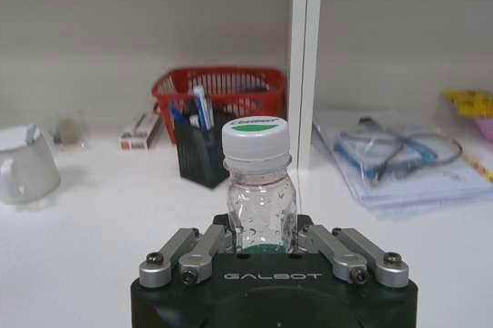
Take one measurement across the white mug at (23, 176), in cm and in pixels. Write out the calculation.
True span ≈ 11.7 cm
Edge pixels: (7, 130), (33, 201)
Span in the image = √((33 − 7)² + (201 − 130)²) = 76 px
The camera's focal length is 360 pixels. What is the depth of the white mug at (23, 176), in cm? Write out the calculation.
Distance from the camera = focal length × true span / span in the image = 360 × 11.7 / 76 = 55.4 cm
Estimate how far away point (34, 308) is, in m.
0.377
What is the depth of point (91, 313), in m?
0.371
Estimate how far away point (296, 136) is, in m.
0.581
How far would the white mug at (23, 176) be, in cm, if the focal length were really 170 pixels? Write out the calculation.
Distance from the camera = focal length × true span / span in the image = 170 × 11.7 / 76 = 26.2 cm
